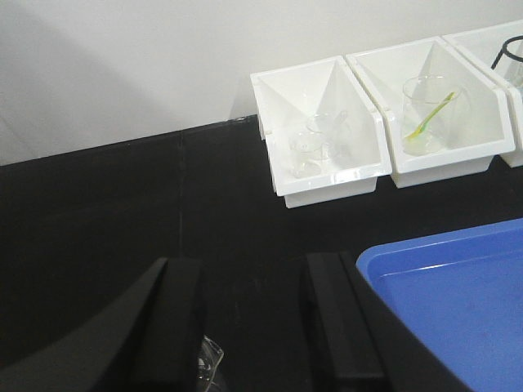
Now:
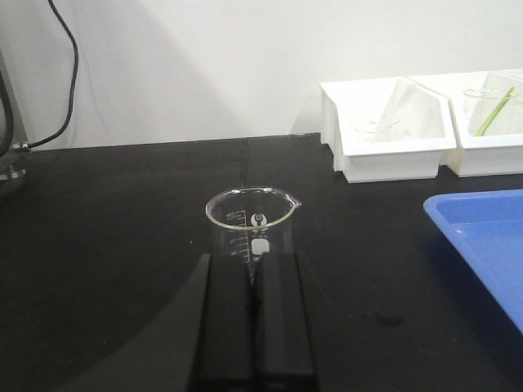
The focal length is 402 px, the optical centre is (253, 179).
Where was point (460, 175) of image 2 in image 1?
[399, 186]
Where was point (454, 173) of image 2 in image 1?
[394, 183]
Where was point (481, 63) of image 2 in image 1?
[428, 19]
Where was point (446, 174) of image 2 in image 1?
[385, 185]
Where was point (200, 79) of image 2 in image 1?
[116, 78]
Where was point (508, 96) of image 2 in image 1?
[448, 99]
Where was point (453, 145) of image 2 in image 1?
[389, 171]
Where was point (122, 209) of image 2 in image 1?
[57, 277]
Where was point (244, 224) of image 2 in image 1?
hidden
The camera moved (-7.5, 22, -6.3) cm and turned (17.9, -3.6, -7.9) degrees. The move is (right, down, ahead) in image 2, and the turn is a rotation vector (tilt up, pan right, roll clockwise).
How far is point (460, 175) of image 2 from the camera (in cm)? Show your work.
Match in image 1: (399, 186)
Lens distortion: small
Corrected for the turn = (399, 186) rotated by (-17.9, 3.6, 7.9) degrees = (427, 343)
Shift in y = 343 − 175 = 168 px
Pixels from centre = 343 − 179 = 164 px
Depth = (focal length × move down − pixels from centre × move ahead) ÷ shift = (402 × 22 − 164 × (-6.3)) ÷ 168 = (8844 − (-1033.2)) ÷ 168 = 9877.2 ÷ 168 = 58.8 cm
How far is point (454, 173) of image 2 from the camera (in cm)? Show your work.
Match in image 1: (394, 183)
Lens distortion: small
Corrected for the turn = (394, 183) rotated by (-17.9, 3.6, 7.9) degrees = (422, 338)
Shift in y = 338 − 173 = 165 px
Pixels from centre = 338 − 179 = 159 px
Depth = (focal length × move down − pixels from centre × move ahead) ÷ shift = (402 × 22 − 159 × (-6.3)) ÷ 165 = (8844 − (-1001.7)) ÷ 165 = 9845.7 ÷ 165 = 59.7 cm
